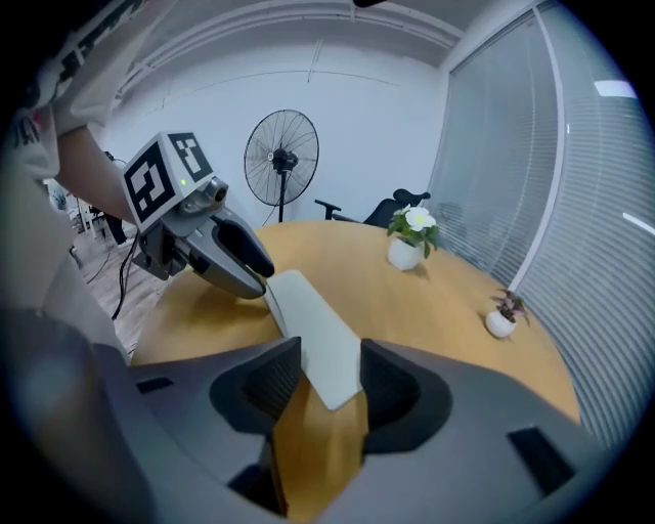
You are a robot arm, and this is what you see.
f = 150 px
1. Say the depth of pixel <431, 147>.
Somewhere near 43.3 in.
2. Work out how far pixel <349, 320> is from the camera's viewpoint.
Roughly 7.8 in from the viewpoint.
3. is pixel <347, 227> closer than 10 in to the camera
Reply YES or NO.
NO
4. Need the closer of pixel <337, 261> and pixel <435, 351> to the camera.
Pretty sure it's pixel <435, 351>.
